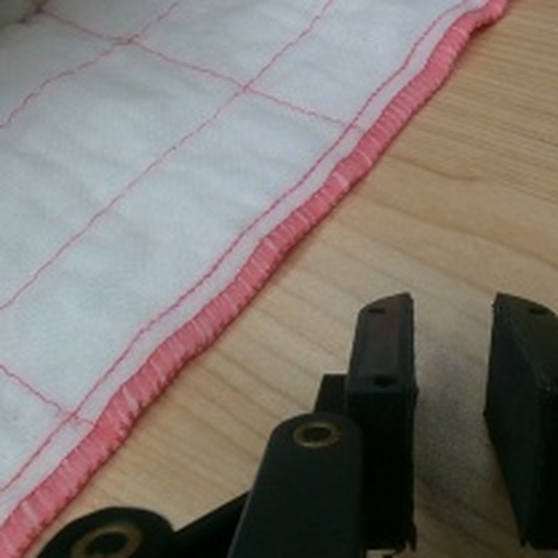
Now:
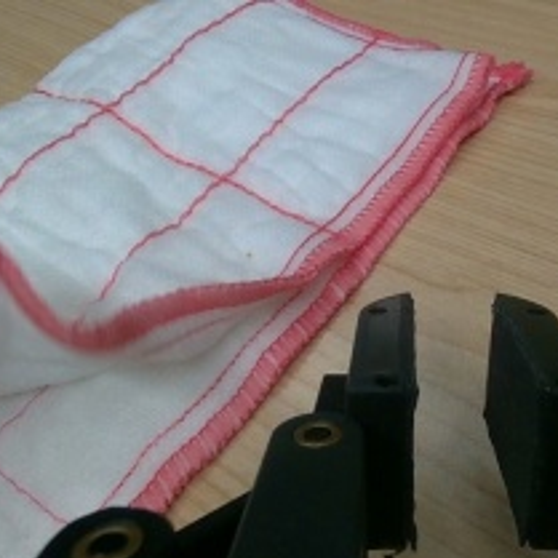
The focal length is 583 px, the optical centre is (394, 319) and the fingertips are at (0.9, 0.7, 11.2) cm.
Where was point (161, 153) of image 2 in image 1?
[182, 67]
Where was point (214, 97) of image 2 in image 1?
[236, 14]
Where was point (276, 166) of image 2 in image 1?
[294, 72]
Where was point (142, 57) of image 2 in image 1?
out of view
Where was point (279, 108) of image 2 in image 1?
[297, 18]
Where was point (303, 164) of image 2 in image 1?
[319, 69]
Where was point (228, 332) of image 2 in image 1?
[226, 222]
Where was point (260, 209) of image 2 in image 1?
[271, 110]
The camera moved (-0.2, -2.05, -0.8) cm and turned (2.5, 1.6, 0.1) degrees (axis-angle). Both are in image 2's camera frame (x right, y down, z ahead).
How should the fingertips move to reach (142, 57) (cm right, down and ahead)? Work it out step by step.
Same point in image 1: out of view, so can't triangulate
Estimated depth ≈ 19.2 cm
Right of the camera = (x - centre x) · depth / focal length = (142 - 394) · 19.2 / 583 = -8.3 cm
Down from the camera = (y - centre y) · depth / focal length = (57 - 319) · 19.2 / 583 = -8.6 cm
From the fingertips = (right, down, depth) - fingertips = (-8.3, -8.6, 19.2) - (0.9, 0.7, 11.2) = (-9.2, -9.3, 8.0) cm
If I closed now, would that point be between the fingertips? no
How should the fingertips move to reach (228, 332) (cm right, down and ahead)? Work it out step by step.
Same point in image 1: (226, 222)
Lens distortion: small
Corrected for the turn = (226, 222) rotated by (-2.5, -1.6, -0.1) degrees = (209, 248)
Disparity in y = 248 - 332 = -84 px
Pixels from centre = 248 - 319 = -71 px
Depth = (focal length · move down - pixels from centre · move ahead) / disparity = (583 · (-2.05) - (-71) · (-0.8)) / (-84) = (-1195.15 - 56.8) / (-84) = -1251.95 / (-84) = 14.9 cm
Right of the camera = (x - centre x) · depth / focal length = (228 - 394) · 14.9 / 583 = -4.2 cm
Down from the camera = (y - centre y) · depth / focal length = (332 - 319) · 14.9 / 583 = 0.3 cm
From the fingertips = (right, down, depth) - fingertips = (-4.2, 0.3, 14.9) - (0.9, 0.7, 11.2) = (-5.1, -0.4, 3.7) cm
If I closed now, would that point be between the fingertips? no
